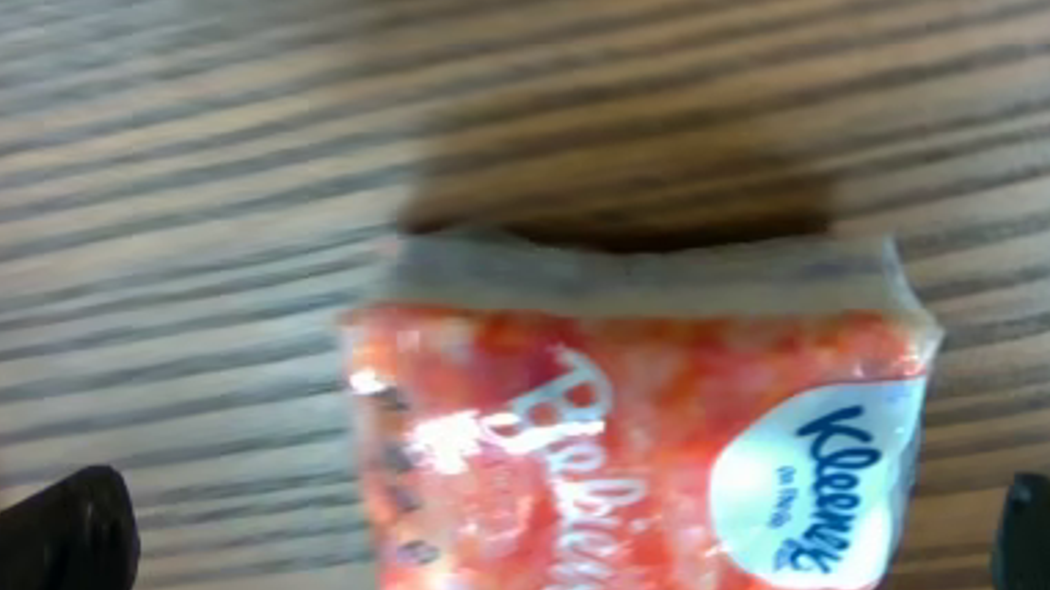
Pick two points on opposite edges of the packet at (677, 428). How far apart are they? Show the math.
True size ≈ 6.9 cm
Endpoints: (356, 426), (915, 431)
Size in the image = √((915 - 356)² + (431 - 426)²) = 559 px
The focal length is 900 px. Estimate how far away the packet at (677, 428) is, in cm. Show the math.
Distance from the camera = focal length × true size / size in the image = 900 × 6.9 / 559 = 11.1 cm
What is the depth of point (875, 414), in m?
0.105
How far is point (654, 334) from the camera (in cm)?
10.5
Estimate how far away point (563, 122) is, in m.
0.126
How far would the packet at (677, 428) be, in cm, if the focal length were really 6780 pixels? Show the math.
Distance from the camera = focal length × true size / size in the image = 6780 × 6.9 / 559 = 83.7 cm
